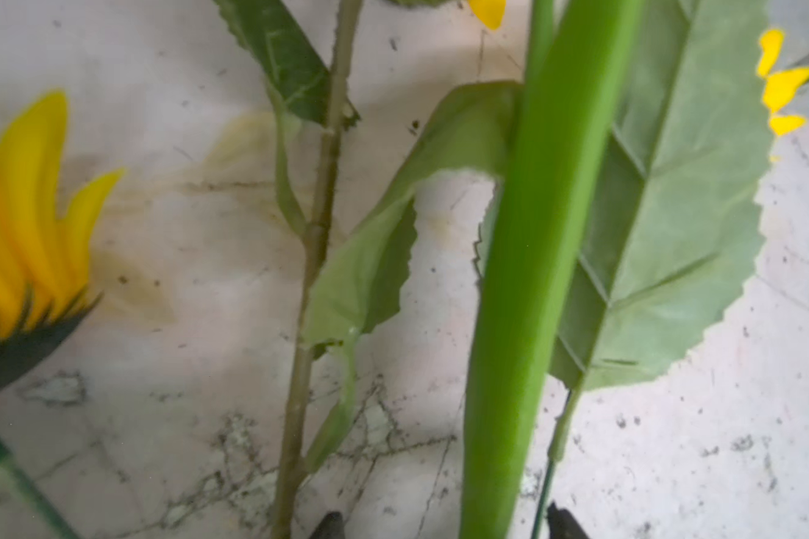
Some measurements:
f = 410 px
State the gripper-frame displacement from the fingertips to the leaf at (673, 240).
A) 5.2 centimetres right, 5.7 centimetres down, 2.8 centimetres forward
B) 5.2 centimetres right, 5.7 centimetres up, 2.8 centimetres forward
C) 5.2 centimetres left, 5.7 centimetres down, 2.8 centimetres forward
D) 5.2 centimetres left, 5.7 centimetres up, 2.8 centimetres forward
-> B
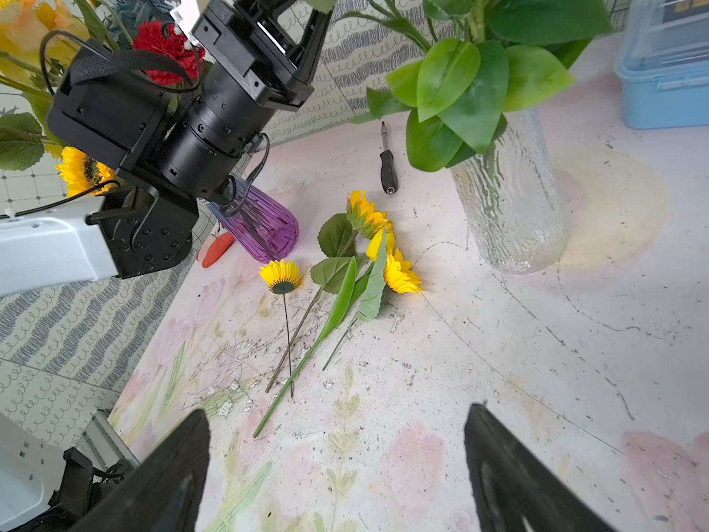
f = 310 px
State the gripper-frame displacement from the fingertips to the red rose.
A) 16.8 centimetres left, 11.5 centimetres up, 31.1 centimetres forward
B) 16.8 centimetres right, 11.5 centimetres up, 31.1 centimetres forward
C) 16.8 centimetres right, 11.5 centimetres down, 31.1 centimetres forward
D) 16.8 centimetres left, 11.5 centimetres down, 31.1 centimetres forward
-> A
